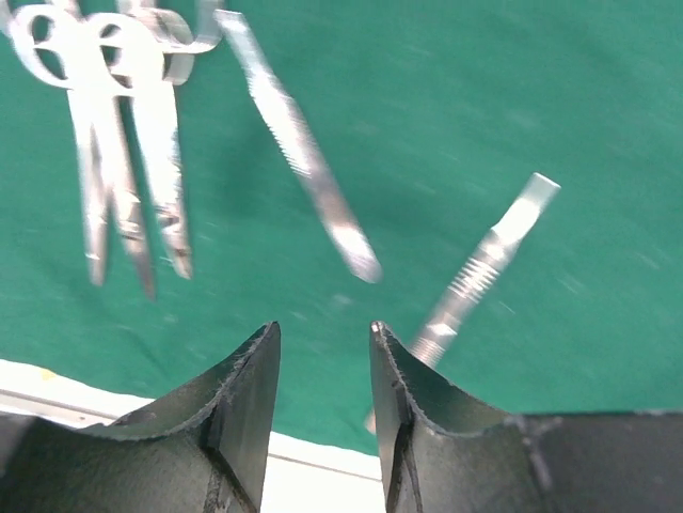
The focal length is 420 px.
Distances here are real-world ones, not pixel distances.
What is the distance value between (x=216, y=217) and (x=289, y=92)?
67 millimetres

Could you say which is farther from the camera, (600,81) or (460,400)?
(600,81)

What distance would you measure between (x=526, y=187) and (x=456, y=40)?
66 mm

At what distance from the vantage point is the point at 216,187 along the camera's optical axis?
0.608ft

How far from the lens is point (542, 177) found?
17.1 cm

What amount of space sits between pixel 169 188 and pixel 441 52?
0.419ft

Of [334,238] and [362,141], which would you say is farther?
[334,238]

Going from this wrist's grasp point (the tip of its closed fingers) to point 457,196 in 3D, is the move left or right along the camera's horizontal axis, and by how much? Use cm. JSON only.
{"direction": "right", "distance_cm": 5.5}

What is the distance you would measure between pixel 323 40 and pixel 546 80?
0.084 meters

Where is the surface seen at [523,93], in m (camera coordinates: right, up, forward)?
(0.066, 0.063, 0.155)

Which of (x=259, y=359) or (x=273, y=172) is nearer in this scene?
(x=259, y=359)

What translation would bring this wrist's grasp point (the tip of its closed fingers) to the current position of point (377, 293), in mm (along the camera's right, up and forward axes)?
(22, 8, 59)

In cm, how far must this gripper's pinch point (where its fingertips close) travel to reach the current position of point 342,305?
6.5

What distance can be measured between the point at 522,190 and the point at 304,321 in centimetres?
12.3

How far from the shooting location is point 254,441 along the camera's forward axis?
101 mm

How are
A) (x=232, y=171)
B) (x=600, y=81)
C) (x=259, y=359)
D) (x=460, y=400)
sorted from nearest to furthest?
(x=460, y=400), (x=259, y=359), (x=600, y=81), (x=232, y=171)

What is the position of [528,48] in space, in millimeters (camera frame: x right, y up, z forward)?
(65, 76, 148)

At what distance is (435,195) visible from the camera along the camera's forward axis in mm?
179

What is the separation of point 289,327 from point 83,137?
0.130 meters

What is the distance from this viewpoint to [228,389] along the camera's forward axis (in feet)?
0.289

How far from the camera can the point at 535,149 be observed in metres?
0.165

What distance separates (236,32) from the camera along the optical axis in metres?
0.152

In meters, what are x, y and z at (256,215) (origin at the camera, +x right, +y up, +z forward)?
(-0.042, 0.020, 0.191)

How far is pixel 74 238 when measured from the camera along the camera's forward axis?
0.206 meters

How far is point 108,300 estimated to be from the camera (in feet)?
0.737

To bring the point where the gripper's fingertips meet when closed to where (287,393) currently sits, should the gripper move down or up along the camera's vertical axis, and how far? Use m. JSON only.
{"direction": "down", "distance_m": 0.056}

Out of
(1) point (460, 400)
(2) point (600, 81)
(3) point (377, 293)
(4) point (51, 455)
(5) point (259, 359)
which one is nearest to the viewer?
(4) point (51, 455)
